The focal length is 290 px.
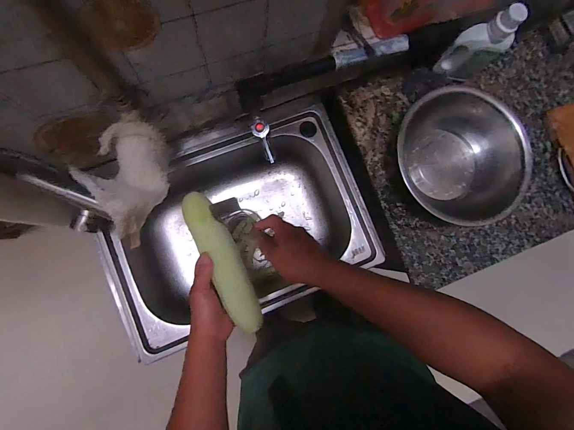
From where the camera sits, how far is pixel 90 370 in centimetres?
139.6

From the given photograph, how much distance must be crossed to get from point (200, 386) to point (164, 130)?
0.43m

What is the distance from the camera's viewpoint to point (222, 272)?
1.489 feet

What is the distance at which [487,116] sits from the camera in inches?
23.84

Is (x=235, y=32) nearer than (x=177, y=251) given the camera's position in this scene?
Yes

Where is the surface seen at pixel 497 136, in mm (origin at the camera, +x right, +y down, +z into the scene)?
(436, -162, 607)

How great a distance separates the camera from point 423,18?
497 mm

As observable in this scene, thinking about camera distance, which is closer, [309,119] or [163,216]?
[309,119]

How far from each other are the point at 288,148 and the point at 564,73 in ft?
2.24

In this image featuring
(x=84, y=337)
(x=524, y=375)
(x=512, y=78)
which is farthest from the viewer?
(x=84, y=337)

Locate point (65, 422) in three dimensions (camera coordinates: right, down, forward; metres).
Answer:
(-0.988, 0.928, 1.311)

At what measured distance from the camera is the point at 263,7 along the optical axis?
0.36 metres

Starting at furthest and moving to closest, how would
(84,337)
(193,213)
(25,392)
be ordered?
(84,337) → (25,392) → (193,213)

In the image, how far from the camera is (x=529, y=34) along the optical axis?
690mm

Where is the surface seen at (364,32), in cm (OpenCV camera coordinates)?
(14.0, -33.2, 53.4)

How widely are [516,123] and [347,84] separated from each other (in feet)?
1.14

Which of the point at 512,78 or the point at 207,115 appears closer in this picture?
the point at 207,115

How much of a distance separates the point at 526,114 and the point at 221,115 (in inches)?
27.18

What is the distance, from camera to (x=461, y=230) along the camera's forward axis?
635mm

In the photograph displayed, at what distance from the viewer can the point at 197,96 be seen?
1.659 feet

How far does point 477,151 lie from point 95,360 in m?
1.76

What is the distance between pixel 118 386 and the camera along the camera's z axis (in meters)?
1.45

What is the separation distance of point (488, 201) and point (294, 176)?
1.428 ft
